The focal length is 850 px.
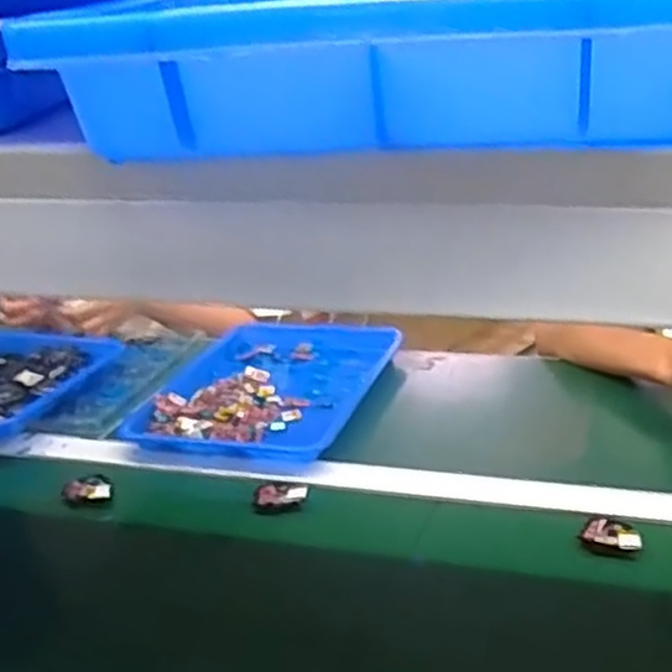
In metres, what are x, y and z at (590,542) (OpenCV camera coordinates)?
(0.221, 0.179, 0.709)

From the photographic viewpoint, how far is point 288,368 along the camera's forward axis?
111.8 centimetres

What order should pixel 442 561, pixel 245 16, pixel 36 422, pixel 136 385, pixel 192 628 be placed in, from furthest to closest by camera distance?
pixel 192 628, pixel 136 385, pixel 36 422, pixel 442 561, pixel 245 16

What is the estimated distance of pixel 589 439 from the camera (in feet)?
3.137

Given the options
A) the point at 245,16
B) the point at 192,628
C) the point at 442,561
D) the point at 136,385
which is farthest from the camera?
the point at 192,628

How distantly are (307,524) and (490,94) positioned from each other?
2.013 ft

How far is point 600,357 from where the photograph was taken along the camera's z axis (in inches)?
38.99

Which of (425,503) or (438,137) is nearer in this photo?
(438,137)

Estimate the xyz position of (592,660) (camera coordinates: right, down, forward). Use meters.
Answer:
(0.248, 0.315, 0.778)

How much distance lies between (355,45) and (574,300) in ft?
0.339

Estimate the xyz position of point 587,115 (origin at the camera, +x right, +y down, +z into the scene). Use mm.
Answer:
(72, -62, 247)

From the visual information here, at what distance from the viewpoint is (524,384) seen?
1.012 metres

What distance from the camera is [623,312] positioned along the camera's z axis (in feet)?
0.901

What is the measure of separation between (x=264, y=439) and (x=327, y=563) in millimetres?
174

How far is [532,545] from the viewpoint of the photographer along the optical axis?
0.734 m

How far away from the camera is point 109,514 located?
87.7 centimetres

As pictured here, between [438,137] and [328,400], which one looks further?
[328,400]

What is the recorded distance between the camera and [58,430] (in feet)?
3.317

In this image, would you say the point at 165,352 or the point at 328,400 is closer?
the point at 328,400

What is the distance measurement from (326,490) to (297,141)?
1.889 ft

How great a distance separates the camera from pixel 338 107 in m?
0.265

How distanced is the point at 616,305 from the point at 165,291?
16.2 centimetres

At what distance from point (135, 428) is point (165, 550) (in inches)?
15.50
